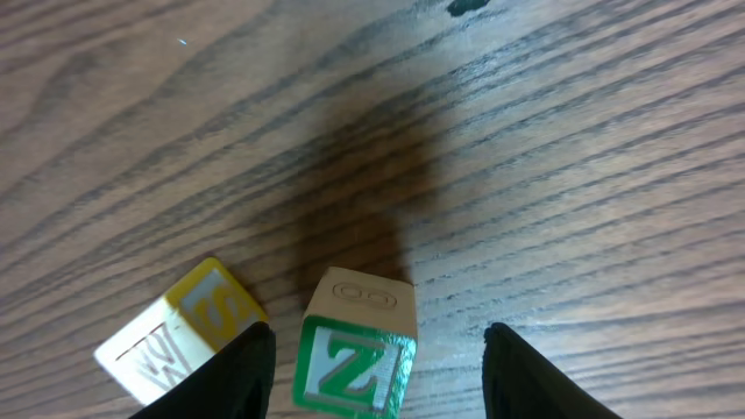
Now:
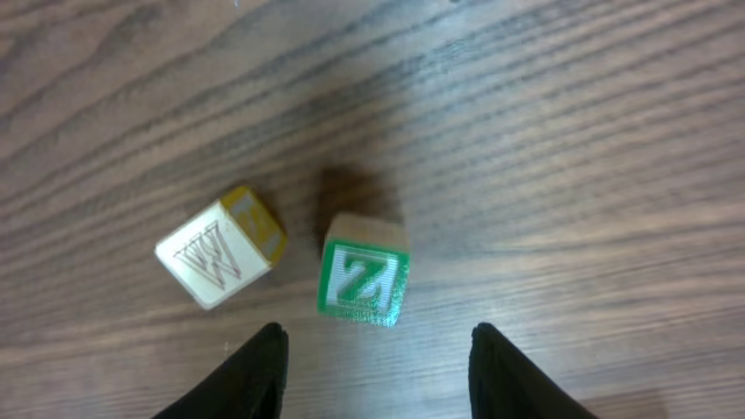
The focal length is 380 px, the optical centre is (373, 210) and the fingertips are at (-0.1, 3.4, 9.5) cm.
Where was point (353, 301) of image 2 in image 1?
[340, 394]
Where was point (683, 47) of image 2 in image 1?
out of view
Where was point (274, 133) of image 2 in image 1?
[242, 193]
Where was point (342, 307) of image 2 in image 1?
[327, 401]
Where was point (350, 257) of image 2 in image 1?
[336, 341]
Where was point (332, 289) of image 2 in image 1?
[312, 380]
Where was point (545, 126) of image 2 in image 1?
[588, 167]
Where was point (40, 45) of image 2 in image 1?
out of view
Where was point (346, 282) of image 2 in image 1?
[330, 369]
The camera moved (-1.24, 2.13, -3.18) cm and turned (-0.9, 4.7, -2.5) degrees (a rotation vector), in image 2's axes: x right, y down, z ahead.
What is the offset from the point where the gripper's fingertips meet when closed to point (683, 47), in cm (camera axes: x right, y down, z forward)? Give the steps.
In image 1: out of view, so can't triangulate
Estimated depth ≈ 13.9 cm
Right of the camera ≈ 11.5 cm
Down from the camera ≈ -6.1 cm
Offset = (right, down, depth) - fingertips = (11.5, -6.1, 13.9) - (-0.1, 3.4, 9.5) = (11.6, -9.5, 4.4) cm
Would closing now pinch that exact spot? no
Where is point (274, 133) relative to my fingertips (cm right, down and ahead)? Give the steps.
In image 1: (242, 193)
Lens distortion: small
Corrected for the turn = (242, 193) rotated by (0.9, -4.7, 2.5) degrees = (207, 180)
Shift in x = 207 - 274 = -67 px
Pixels from centre = 207 - 373 = -166 px
Depth = (focal length × move right - pixels from centre × move ahead) / shift = (380 × (-1.24) - (-166) × (-3.18)) / (-67) = (-471.2 - 527.88) / (-67) = -999.08 / (-67) = 14.9 cm
Right of the camera = (x - centre x) × depth / focal length = (274 - 373) × 14.9 / 380 = -3.9 cm
Down from the camera = (y - centre y) × depth / focal length = (133 - 210) × 14.9 / 380 = -3.0 cm
Offset = (right, down, depth) - fingertips = (-3.9, -3.0, 14.9) - (-0.1, 3.4, 9.5) = (-3.8, -6.4, 5.4) cm
Would closing now pinch that exact spot? no
